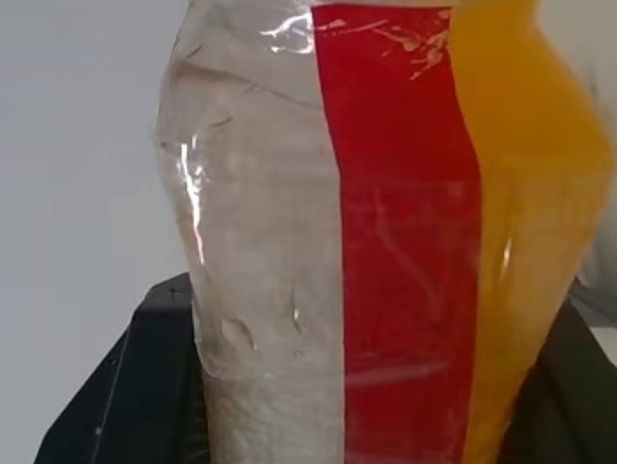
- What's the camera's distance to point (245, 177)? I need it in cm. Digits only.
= 6.1
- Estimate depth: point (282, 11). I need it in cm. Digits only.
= 6.3
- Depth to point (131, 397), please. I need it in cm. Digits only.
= 6.5
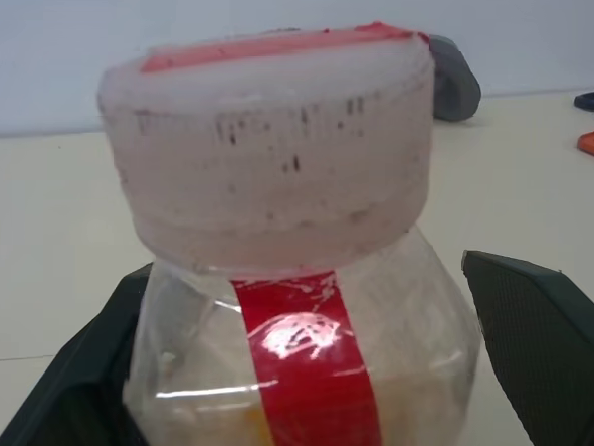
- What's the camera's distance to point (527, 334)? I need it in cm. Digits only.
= 7.4
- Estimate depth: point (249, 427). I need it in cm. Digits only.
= 6.3
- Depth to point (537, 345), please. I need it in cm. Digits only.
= 7.1
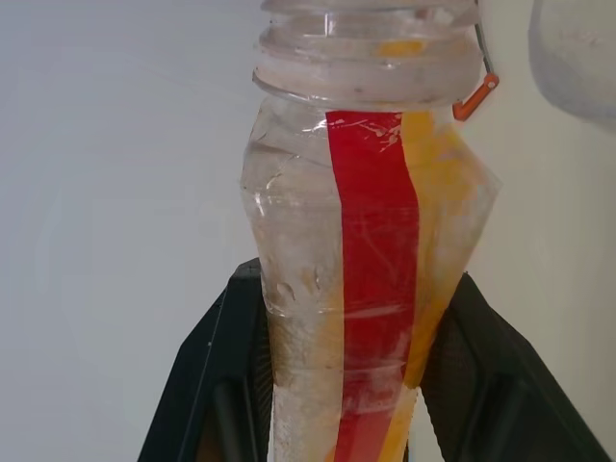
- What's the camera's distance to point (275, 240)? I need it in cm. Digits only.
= 6.3
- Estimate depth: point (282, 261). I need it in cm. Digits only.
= 6.4
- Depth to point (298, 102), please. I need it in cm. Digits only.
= 6.5
